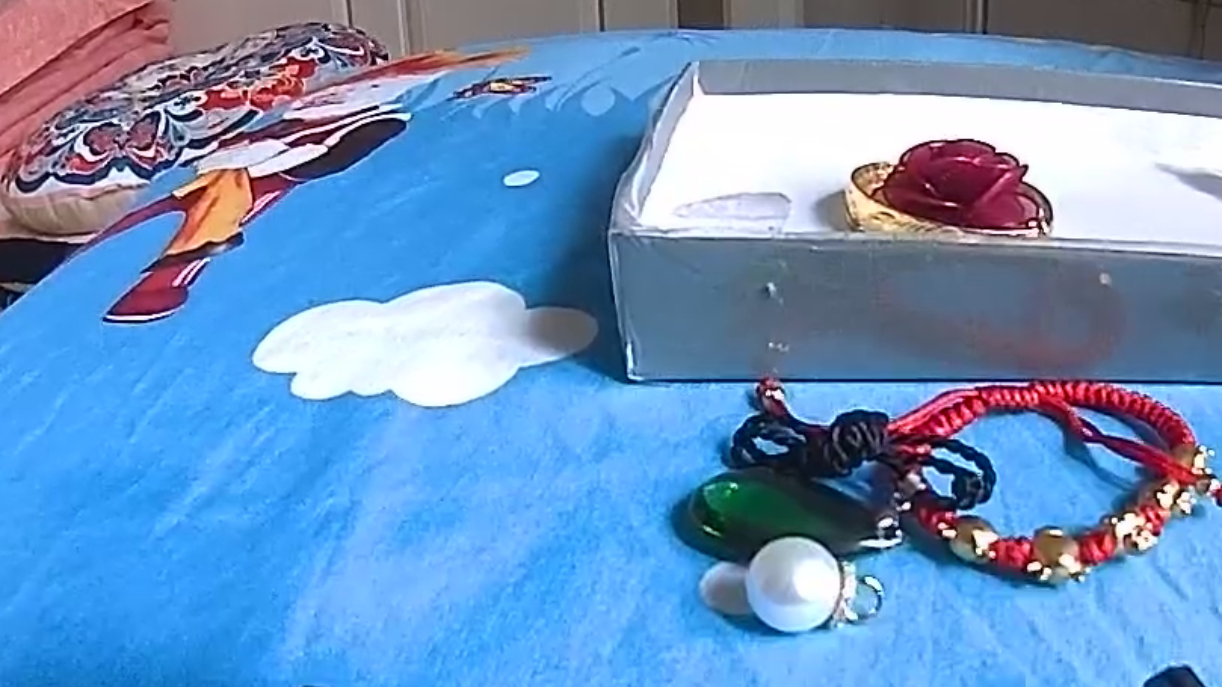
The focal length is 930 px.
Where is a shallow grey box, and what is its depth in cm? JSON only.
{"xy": [718, 305], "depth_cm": 18.1}
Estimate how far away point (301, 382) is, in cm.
19.9
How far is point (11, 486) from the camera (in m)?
0.168
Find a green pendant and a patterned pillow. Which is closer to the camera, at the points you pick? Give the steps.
Green pendant: at (743, 509), depth ≈ 15.1 cm
Patterned pillow: at (114, 141), depth ≈ 56.8 cm
Compare the depths: 15.1 < 56.8
Closer: green pendant
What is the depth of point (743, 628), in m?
0.136
